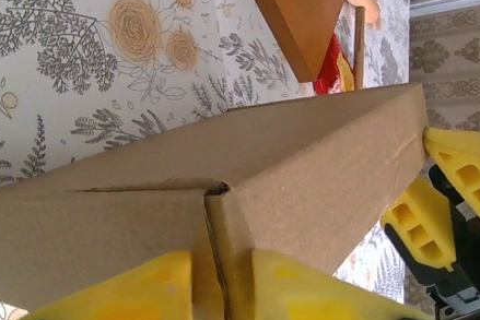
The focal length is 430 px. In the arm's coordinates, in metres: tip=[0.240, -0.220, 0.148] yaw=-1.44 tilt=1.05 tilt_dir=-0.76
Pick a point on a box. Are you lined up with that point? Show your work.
Box: pixel (299, 172)
Going straight down, the gripper lands at: (110, 254)
Offset right in the image ≈ 0.026 m
Offset up in the image ≈ 0.022 m
Image right, in the arm's axes = (cos(yaw), sin(yaw)) = (cos(-1.44), sin(-1.44)) = (0.130, -0.991)
Image up, in the arm's axes = (-sin(yaw), cos(yaw)) = (0.991, 0.130)
Move = offset right × image right + offset up × image up = 0.026 × (0.130, -0.991) + 0.022 × (0.991, 0.130) = (0.025, -0.023) m
Target = tip + move = (0.240, -0.220) + (0.025, -0.023) = (0.265, -0.243) m
Length of the move = √(0.025² + (-0.023)²) = 0.034 m
Lined up (within 0.02 m)? 0.034 ≥ 0.02, so no
